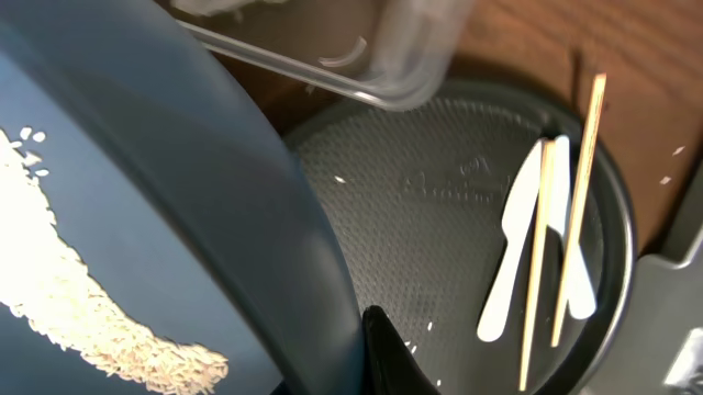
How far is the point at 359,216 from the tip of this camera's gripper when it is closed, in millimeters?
161

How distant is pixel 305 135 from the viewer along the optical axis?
0.741ft

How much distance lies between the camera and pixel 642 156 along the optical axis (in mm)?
289

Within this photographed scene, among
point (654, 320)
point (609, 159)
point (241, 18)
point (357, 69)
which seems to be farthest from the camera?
point (654, 320)

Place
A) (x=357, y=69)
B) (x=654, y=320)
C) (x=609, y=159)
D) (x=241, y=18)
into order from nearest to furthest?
(x=241, y=18), (x=357, y=69), (x=609, y=159), (x=654, y=320)

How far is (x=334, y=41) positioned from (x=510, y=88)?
12.4cm

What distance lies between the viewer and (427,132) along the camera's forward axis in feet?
0.80

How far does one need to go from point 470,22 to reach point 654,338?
0.991 ft

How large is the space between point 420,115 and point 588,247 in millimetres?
192

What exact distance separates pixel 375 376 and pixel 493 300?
0.27 metres

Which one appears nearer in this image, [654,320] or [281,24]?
[281,24]

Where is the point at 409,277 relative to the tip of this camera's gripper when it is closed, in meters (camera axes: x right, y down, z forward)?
(0.043, 0.028, 0.183)

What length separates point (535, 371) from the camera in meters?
0.33

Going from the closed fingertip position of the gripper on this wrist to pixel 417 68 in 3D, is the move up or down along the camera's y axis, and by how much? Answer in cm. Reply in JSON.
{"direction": "up", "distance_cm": 8.7}

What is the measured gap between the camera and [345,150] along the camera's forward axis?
23.7 cm

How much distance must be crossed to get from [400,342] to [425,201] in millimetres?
196

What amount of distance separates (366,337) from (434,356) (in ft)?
0.86

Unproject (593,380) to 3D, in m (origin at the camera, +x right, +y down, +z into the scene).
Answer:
(0.232, 0.178, 0.344)

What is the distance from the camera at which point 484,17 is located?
23.3 cm

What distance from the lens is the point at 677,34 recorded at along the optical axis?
261 mm

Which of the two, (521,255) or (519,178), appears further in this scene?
(521,255)

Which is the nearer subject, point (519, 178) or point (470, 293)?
point (519, 178)

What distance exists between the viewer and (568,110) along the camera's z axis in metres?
0.25

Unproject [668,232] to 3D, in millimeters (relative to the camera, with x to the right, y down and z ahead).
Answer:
(275, 30, 310)

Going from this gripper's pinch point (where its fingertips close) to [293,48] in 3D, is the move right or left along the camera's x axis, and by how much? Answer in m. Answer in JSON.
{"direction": "left", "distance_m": 0.036}

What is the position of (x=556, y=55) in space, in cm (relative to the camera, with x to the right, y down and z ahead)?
(14.2, -10.1, 25.0)

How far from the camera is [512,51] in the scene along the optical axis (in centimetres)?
24.3
